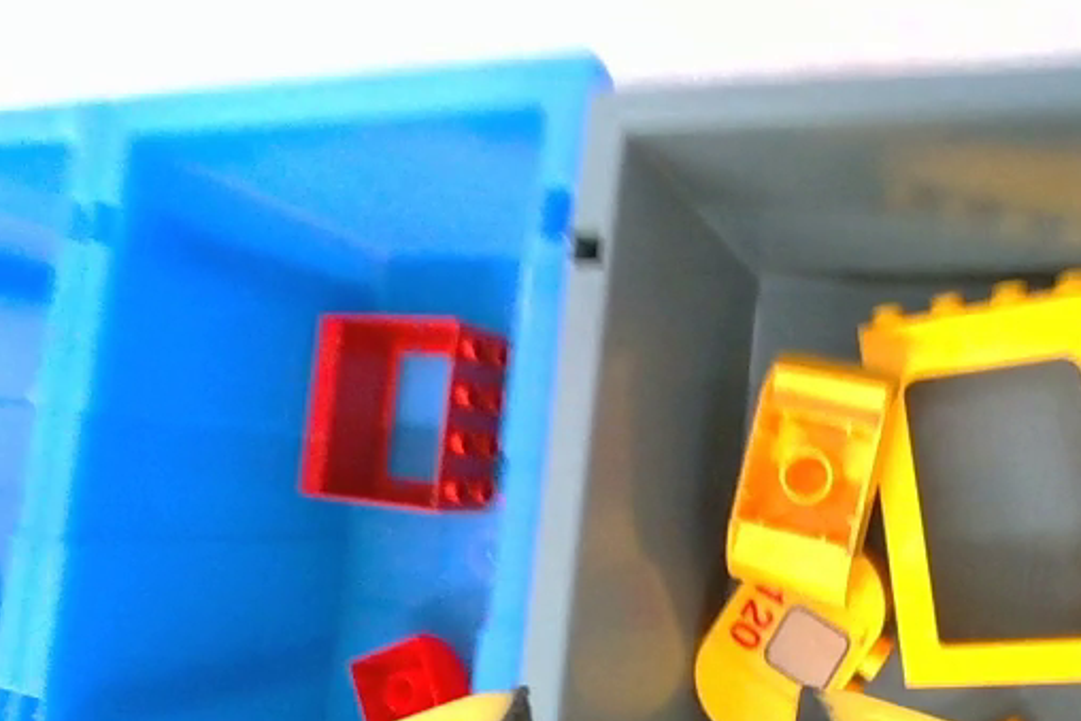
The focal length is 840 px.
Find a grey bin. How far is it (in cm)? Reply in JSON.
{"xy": [747, 224], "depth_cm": 21.8}
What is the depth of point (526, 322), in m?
0.18
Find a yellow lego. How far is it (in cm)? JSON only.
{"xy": [1073, 322], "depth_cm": 20.9}
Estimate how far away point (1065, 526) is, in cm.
22.8
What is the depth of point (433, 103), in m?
0.19
